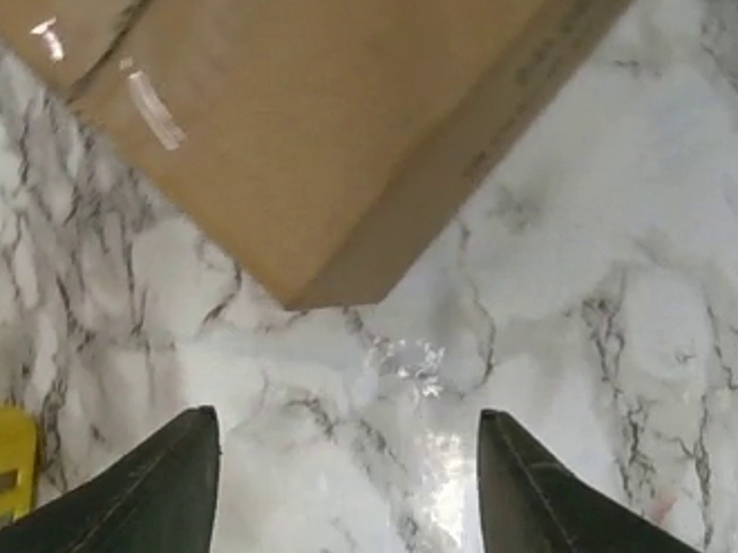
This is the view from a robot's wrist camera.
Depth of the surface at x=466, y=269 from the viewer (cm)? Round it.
The estimated depth of the surface at x=466, y=269 from the camera is 29 centimeters.
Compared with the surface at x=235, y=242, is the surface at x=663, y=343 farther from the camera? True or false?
True.
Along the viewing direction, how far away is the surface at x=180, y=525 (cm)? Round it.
The camera is separated from the surface at x=180, y=525 by 12 centimeters.
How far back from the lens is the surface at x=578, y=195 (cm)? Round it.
The z-distance from the camera to the surface at x=578, y=195 is 28 centimeters.
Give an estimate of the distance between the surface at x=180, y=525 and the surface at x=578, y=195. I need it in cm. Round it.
From the surface at x=180, y=525 to the surface at x=578, y=195 it is 19 centimeters.
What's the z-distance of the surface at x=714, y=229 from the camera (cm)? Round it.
The z-distance from the camera to the surface at x=714, y=229 is 27 centimeters.
